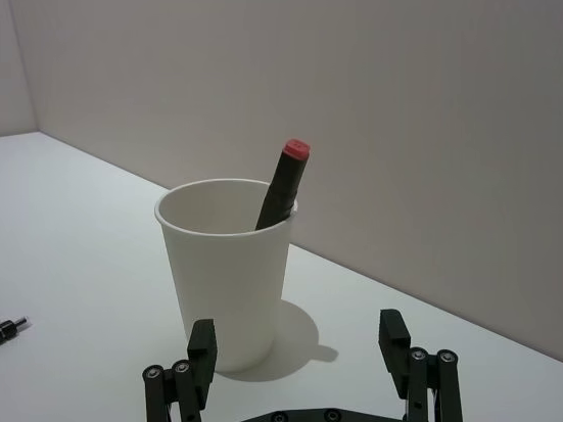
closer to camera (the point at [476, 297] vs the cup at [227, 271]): cup at [227, 271]
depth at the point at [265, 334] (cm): 27
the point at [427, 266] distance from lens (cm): 32
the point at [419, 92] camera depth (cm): 28
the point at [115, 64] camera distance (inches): 22
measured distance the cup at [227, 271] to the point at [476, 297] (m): 0.20
